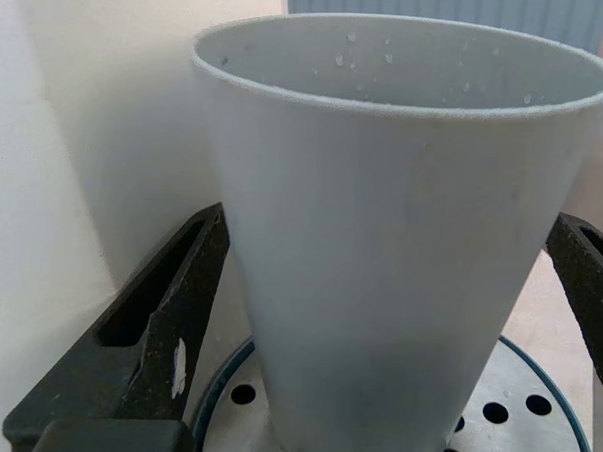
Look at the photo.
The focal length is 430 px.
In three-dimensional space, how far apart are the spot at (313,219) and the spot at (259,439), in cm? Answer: approx. 9.8 centimetres
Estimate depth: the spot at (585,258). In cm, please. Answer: approx. 9.5 centimetres
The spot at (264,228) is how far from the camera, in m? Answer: approx. 0.071 metres
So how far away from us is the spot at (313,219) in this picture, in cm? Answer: approx. 6.4 centimetres
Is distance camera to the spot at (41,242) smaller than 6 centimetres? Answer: nope
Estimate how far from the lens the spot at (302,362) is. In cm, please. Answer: approx. 9.1 centimetres
